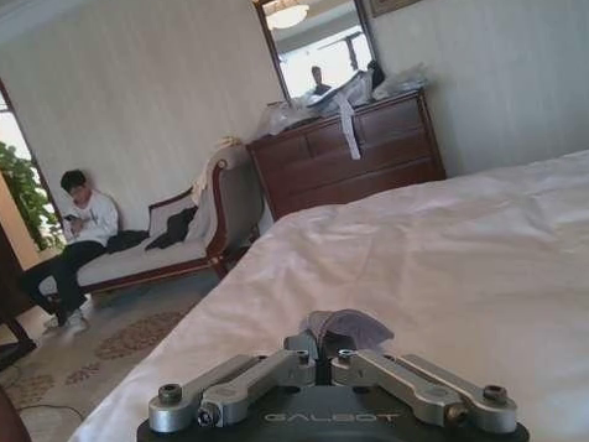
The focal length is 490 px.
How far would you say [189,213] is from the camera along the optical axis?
3561 millimetres

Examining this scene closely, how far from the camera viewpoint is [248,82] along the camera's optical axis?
3.617 meters

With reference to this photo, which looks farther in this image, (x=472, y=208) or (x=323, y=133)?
(x=323, y=133)

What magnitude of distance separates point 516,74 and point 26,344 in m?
3.845

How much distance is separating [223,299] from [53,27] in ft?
12.353

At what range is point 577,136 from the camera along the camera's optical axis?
10.355 feet

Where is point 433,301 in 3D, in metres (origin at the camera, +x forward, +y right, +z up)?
(0.758, 0.218, -0.127)

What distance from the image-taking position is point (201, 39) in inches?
142.36

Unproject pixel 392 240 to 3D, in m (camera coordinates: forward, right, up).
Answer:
(1.131, 0.229, -0.047)

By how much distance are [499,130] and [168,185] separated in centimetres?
255.7

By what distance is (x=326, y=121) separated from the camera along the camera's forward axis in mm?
3061

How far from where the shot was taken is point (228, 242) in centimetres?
323.5

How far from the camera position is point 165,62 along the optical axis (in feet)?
12.289

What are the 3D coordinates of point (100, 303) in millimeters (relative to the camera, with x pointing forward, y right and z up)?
(4091, -1651, -709)

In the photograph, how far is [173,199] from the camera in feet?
13.128

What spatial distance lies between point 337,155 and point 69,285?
2182 millimetres

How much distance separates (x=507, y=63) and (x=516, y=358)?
3.058 metres

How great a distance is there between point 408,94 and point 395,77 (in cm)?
18.2

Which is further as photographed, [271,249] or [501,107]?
[501,107]

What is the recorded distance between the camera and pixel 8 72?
414.8cm

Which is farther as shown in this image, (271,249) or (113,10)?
(113,10)
